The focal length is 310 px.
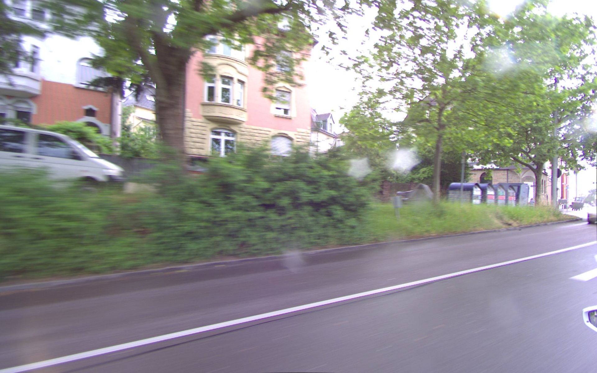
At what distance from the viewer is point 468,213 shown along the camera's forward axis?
1334 cm

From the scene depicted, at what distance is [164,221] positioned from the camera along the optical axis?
6.45 meters

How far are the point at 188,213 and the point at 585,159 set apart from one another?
2892cm

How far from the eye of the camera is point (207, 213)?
21.8ft

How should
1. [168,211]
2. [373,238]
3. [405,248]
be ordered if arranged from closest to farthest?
[168,211], [405,248], [373,238]

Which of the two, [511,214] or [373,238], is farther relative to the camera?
[511,214]

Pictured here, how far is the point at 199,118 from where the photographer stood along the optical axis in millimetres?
20304

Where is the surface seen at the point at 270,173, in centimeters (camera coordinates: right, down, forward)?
(-75, -36, 764)

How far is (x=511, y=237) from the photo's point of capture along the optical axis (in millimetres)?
10577

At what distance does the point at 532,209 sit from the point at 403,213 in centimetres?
974

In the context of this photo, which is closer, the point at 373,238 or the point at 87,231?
the point at 87,231

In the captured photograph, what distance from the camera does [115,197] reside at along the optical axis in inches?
309

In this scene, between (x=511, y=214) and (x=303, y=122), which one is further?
(x=303, y=122)

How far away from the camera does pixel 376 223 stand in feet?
32.0

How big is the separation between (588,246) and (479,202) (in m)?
5.92

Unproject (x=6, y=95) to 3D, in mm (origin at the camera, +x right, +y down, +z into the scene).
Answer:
(-17342, -5264, 18058)

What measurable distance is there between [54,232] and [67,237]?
0.71 ft

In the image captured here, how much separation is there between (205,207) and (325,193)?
309 cm

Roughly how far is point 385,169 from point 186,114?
582 inches

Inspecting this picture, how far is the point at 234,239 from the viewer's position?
6884 millimetres

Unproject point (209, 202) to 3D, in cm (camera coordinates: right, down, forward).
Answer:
(-212, 30, 708)

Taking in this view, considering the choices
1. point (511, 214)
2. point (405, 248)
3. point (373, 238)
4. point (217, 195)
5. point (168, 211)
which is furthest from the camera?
point (511, 214)

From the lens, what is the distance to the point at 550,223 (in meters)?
15.5
